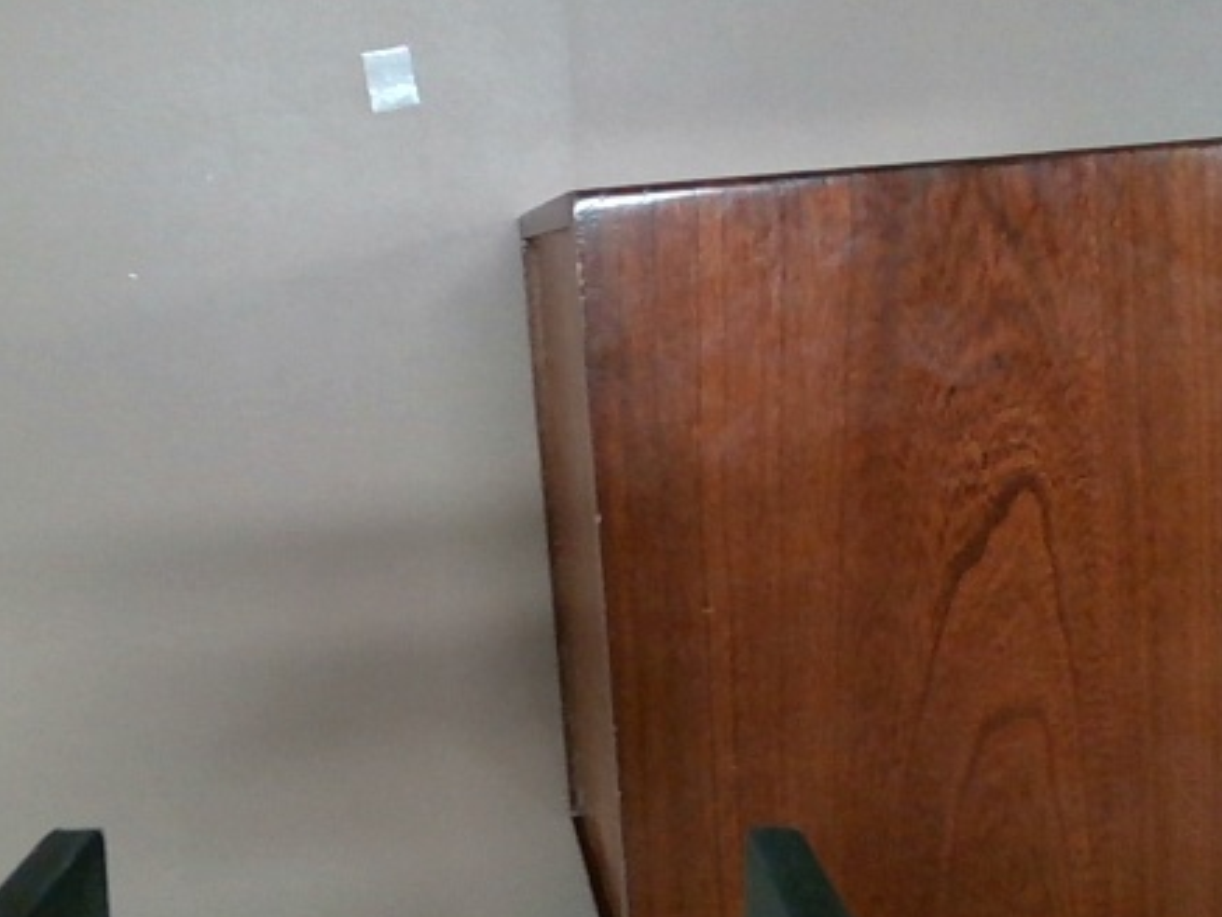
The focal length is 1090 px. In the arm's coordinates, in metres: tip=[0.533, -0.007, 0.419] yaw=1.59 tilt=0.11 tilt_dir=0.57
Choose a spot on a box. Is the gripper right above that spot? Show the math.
Box: at (932, 605)
Where the gripper would land: (429, 418)
Error right in the image ≈ 0.182 m
Error up in the image ≈ -0.042 m
Image right, in the arm's axes = (cos(yaw), sin(yaw)) = (cos(1.59), sin(1.59)) = (-0.019, 1.000)
Image up, in the arm's axes = (-sin(yaw), cos(yaw)) = (-1.000, -0.019)
Move = error right × image right + error up × image up = 0.182 × (-0.019, 1.000) + (-0.042) × (-1.000, -0.019) = (0.039, 0.183) m
Goal = tip + move = (0.533, -0.007) + (0.039, 0.183) = (0.572, 0.176) m
Length of the move = √(0.039² + 0.183²) = 0.187 m
Lined up (within 0.02 m)? 0.187 ≥ 0.02, so no
